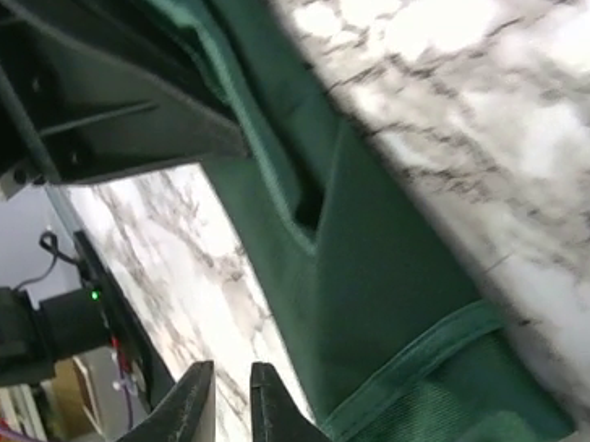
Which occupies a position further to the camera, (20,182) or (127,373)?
(127,373)

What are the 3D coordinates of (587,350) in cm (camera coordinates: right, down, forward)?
(6.1, 2.7, 13.3)

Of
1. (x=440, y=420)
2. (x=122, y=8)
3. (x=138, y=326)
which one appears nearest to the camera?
(x=440, y=420)

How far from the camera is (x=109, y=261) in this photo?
0.57m

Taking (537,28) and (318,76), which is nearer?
(537,28)

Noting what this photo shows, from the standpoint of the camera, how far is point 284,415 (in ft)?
0.34

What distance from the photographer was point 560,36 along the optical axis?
123mm

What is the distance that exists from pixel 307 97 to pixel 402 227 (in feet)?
0.17

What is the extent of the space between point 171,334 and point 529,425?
0.34 meters

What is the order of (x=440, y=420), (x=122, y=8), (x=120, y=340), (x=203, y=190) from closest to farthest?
(x=440, y=420) → (x=122, y=8) → (x=203, y=190) → (x=120, y=340)

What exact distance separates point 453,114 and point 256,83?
2.66 inches

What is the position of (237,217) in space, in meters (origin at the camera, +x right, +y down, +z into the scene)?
(-0.021, -0.001, 0.234)

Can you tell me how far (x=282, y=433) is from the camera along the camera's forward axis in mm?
96

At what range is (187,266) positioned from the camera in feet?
1.19

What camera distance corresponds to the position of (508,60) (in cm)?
13.4

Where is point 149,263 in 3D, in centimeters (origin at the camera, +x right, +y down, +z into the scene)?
(-10.1, 2.9, 43.7)

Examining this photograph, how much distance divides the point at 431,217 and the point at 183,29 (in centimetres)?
10.7

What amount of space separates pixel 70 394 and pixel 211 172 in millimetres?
2751

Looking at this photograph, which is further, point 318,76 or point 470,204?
point 318,76

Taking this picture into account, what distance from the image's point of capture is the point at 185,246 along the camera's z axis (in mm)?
355

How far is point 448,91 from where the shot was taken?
15.0 centimetres

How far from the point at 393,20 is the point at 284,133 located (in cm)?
4.4

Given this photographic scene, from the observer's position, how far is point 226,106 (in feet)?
0.71
